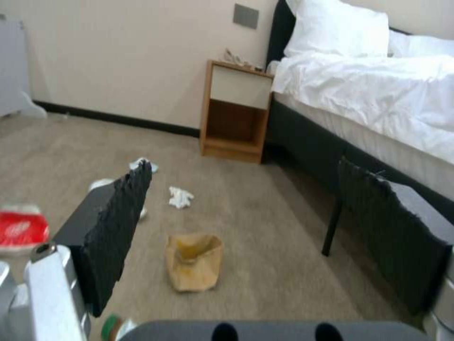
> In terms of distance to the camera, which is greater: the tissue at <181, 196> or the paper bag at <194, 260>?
tissue
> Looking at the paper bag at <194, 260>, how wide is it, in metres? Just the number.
0.158
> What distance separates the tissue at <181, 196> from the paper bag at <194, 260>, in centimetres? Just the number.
34.4
